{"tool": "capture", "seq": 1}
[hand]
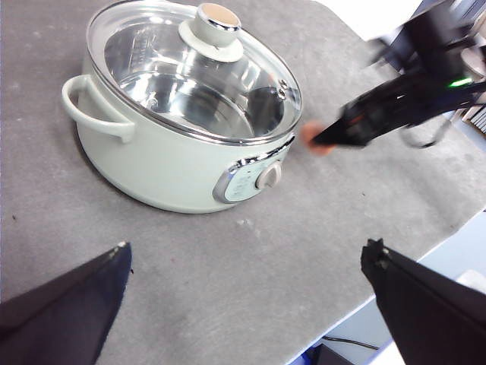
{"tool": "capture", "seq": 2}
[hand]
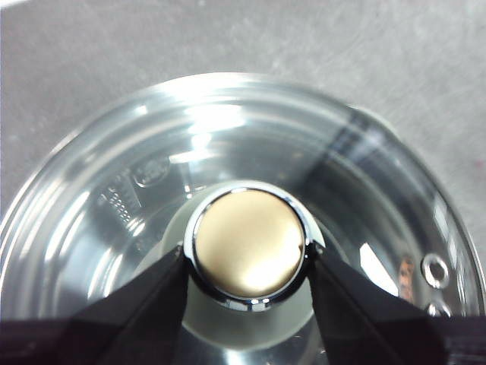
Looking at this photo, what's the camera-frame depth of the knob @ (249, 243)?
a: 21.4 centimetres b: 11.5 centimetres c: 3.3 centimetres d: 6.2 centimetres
b
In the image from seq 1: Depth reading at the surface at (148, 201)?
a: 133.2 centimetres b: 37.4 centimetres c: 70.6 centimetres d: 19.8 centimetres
b
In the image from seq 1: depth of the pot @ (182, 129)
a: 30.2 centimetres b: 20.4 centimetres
a
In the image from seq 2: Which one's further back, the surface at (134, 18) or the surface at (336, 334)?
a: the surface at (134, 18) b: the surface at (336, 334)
a
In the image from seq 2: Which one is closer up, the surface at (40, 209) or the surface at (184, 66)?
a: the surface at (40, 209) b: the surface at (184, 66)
a
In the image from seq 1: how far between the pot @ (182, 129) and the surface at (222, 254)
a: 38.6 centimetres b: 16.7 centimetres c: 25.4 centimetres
b
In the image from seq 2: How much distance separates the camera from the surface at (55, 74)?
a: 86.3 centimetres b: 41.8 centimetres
b
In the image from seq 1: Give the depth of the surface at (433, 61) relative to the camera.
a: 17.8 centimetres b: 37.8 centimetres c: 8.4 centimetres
b
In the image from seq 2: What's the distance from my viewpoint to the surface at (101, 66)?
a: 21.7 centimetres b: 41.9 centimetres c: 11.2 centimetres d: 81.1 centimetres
b
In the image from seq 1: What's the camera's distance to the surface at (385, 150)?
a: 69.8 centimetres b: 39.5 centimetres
a
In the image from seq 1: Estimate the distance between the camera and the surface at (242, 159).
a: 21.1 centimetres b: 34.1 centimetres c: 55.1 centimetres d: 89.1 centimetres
b
